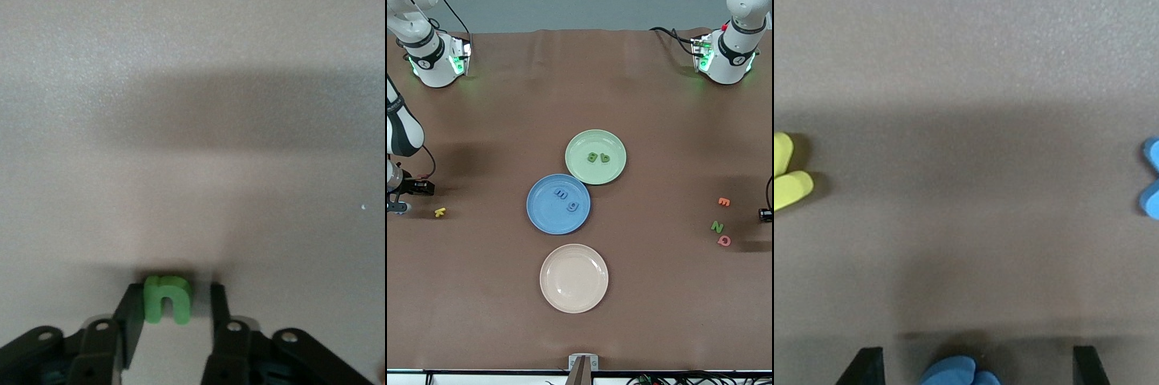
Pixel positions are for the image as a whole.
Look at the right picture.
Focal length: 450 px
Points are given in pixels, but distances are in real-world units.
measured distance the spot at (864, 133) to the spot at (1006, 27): 5.4 centimeters
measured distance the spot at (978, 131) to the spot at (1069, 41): 3.8 centimeters
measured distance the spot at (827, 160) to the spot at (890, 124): 2.4 centimeters
